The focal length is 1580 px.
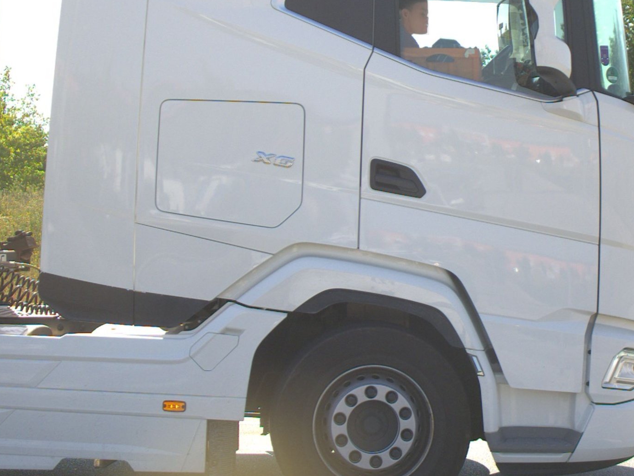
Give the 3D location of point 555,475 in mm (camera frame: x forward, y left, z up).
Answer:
(9255, -1398, -1383)

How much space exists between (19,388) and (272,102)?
6.07ft

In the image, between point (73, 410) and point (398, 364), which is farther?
point (398, 364)

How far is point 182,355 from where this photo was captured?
7615 mm

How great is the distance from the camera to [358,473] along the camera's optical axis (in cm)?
761

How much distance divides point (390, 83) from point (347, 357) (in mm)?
1334

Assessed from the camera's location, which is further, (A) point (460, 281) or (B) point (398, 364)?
(B) point (398, 364)

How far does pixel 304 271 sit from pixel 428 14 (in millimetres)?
1365

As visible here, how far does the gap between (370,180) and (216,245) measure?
0.80m

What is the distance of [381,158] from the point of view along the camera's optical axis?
7.55 meters

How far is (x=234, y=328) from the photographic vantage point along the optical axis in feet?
27.5

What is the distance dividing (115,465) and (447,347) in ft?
5.58

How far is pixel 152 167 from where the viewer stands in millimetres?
7632

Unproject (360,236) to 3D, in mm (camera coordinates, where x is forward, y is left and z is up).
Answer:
(7553, -208, 9)

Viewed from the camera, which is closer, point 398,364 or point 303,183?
point 303,183

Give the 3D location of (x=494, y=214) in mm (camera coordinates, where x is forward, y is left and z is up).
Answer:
(7520, -848, 110)

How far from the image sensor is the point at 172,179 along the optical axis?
763cm

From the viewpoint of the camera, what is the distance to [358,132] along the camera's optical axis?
754 cm

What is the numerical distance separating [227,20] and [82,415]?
2023mm

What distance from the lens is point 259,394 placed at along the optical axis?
766 cm

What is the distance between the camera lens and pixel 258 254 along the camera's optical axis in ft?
25.4
